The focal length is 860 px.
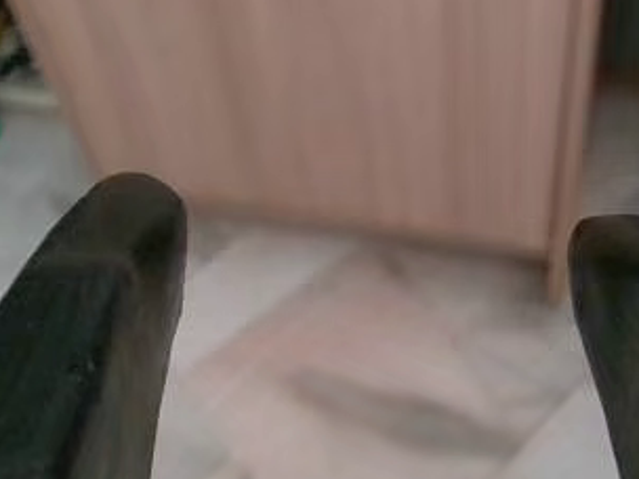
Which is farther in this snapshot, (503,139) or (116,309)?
(503,139)

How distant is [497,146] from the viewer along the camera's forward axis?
0.804 meters

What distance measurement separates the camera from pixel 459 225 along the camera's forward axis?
90.4 cm

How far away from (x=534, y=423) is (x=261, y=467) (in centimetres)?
27.5

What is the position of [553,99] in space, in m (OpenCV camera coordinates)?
(0.206, -0.123, 0.744)

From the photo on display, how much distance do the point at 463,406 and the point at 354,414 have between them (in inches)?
4.40

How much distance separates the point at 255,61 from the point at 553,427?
1.522 feet

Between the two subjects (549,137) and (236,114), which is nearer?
(549,137)

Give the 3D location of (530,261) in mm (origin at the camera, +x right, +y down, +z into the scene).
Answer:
(245, 25, 991)

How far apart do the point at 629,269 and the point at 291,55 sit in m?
0.737

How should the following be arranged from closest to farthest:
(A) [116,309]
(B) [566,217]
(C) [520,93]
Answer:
(A) [116,309] < (C) [520,93] < (B) [566,217]

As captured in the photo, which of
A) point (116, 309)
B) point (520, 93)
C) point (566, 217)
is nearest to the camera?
point (116, 309)

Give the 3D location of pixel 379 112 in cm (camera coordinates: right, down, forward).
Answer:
(5.8, -12.3, 81.9)

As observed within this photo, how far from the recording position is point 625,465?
0.306ft

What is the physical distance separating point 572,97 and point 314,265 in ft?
1.317

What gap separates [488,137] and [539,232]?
0.434 ft

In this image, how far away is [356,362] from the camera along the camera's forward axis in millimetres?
929

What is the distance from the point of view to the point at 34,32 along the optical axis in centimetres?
88.4

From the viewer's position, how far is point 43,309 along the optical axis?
2.73 inches

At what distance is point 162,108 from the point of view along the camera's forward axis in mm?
910

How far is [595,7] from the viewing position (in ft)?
2.222

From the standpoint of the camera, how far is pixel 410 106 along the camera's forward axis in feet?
2.629
